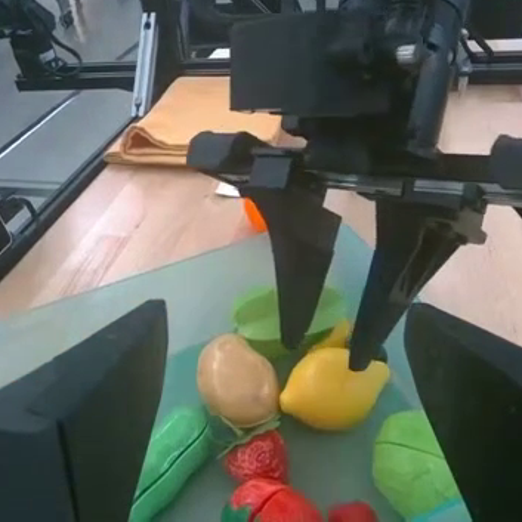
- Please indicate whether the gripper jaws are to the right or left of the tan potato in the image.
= right
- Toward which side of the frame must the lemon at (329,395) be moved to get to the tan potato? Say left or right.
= left
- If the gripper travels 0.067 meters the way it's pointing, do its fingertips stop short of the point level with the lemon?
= Yes.
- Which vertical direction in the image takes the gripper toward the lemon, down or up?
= down
